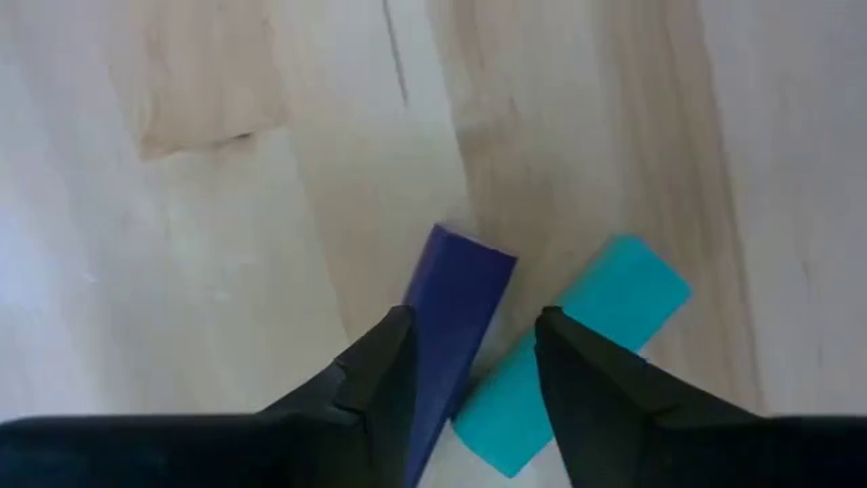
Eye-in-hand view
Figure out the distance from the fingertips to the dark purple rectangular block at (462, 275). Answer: 0.6 inches.
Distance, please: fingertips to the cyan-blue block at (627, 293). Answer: 1.8 inches.
